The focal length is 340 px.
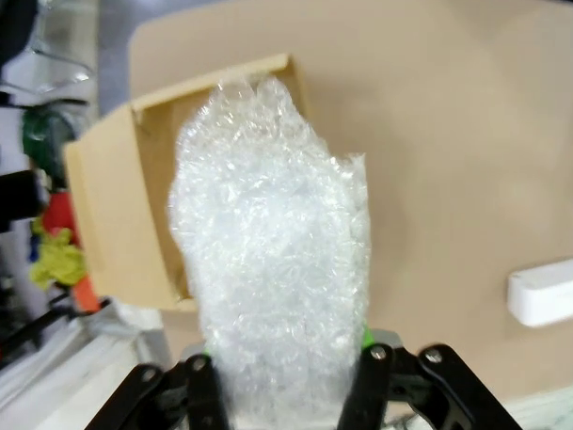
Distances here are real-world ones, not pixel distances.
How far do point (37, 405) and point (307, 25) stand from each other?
1.548m

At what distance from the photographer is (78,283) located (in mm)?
1327

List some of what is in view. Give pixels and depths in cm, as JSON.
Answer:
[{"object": "box", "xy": [148, 207], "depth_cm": 35.4}]

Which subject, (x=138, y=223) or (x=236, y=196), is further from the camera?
(x=138, y=223)

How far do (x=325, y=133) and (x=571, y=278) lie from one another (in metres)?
0.354

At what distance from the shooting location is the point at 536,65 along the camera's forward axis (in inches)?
12.64

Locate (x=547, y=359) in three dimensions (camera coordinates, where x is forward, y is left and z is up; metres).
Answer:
(0.382, -0.401, -0.222)

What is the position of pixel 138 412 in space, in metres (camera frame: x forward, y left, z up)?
(0.080, 0.042, -0.056)

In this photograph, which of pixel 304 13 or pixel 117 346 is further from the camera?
pixel 117 346

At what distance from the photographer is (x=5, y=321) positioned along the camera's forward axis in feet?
5.380

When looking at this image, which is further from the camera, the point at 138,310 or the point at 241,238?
the point at 138,310

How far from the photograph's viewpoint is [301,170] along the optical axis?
92mm

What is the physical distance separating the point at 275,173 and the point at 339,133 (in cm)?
31.4

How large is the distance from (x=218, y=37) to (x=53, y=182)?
1345 mm

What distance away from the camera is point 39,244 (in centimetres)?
128.5

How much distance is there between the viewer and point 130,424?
0.076 meters

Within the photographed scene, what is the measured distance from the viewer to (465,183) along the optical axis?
36.9 cm

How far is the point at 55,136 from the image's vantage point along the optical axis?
48.99 inches
